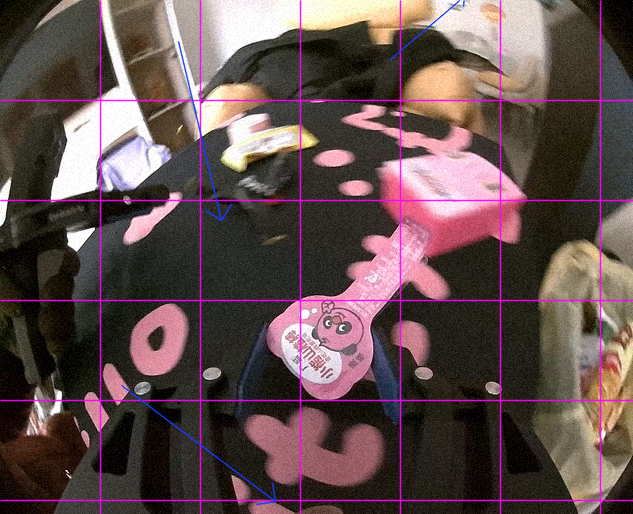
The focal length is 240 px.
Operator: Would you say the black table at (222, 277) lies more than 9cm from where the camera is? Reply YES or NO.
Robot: YES
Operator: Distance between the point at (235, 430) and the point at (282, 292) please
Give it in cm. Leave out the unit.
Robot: 9.7
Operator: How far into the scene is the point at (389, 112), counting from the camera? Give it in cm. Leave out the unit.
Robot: 37.5
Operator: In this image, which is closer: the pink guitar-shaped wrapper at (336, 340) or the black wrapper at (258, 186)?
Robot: pink guitar-shaped wrapper
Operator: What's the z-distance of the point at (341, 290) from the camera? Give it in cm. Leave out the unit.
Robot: 16.4
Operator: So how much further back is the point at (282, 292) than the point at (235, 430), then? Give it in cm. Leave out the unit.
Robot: 5.5
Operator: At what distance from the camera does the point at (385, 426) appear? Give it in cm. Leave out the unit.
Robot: 10.8
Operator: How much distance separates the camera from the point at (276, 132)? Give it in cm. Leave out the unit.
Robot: 29.5
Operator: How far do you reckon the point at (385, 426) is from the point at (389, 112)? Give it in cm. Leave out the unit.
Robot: 46.8
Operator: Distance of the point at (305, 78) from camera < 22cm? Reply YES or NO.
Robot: NO
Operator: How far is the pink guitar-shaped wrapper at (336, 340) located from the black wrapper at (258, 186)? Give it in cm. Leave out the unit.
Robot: 16.6
